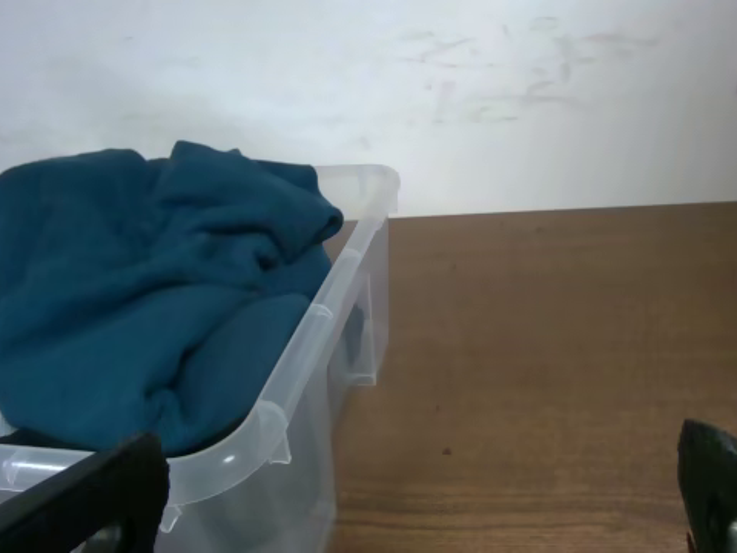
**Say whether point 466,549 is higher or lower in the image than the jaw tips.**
lower

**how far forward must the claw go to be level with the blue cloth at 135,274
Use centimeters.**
approximately 13.2 cm

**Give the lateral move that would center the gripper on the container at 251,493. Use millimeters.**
left 55 mm

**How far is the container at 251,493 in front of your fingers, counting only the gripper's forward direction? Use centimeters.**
approximately 5.9 cm

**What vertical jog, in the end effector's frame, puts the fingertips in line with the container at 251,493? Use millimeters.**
down 76 mm

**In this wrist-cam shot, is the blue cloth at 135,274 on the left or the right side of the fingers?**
left

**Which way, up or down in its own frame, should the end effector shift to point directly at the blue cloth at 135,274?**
down

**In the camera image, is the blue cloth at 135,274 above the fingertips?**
yes

